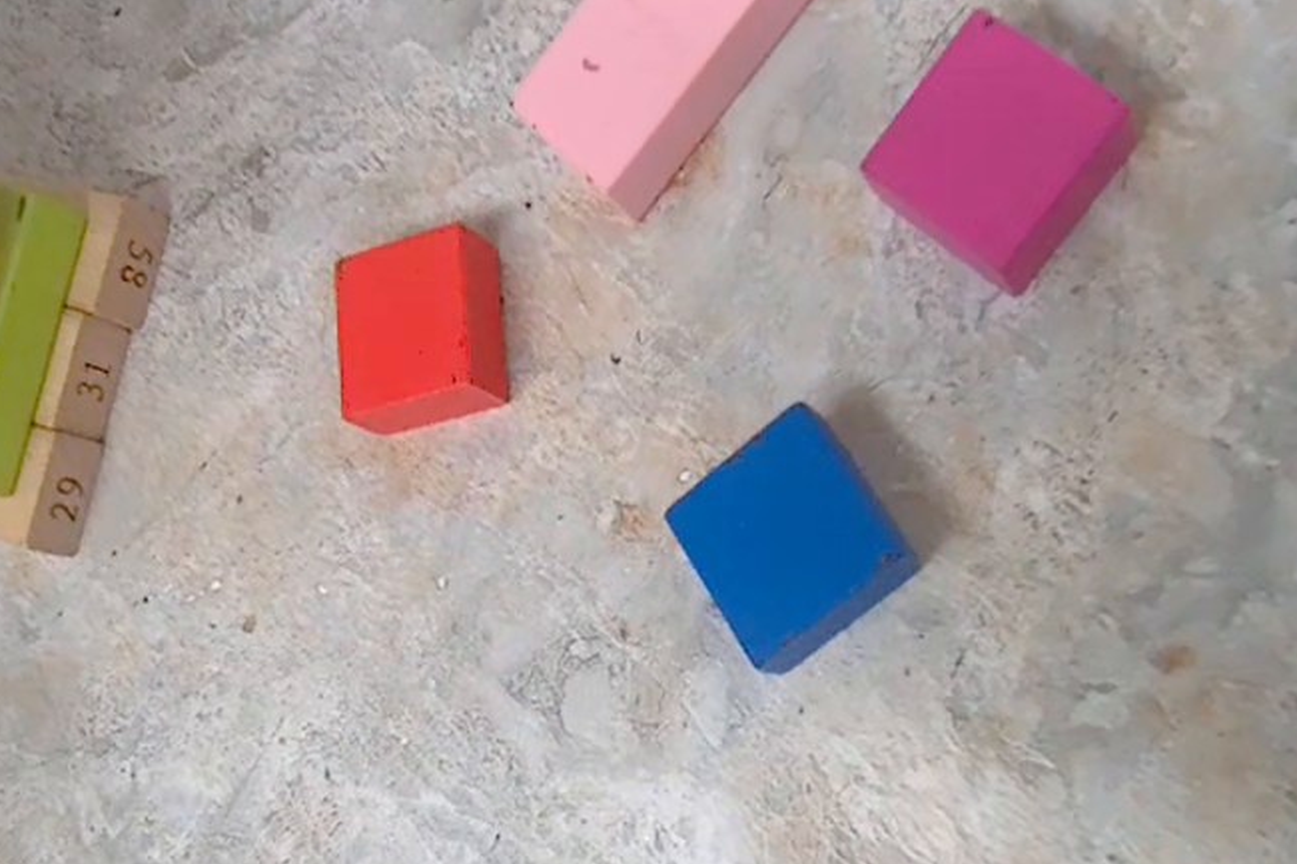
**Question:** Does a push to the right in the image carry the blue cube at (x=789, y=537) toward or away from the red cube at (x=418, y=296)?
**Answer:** away from

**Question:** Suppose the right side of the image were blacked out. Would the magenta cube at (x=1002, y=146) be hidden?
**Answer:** yes

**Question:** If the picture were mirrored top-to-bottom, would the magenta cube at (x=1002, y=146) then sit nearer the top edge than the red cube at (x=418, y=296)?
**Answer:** no

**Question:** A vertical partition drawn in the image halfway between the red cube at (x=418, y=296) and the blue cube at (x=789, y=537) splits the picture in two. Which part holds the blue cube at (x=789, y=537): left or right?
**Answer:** right

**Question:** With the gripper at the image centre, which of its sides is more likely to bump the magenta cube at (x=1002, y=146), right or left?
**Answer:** right

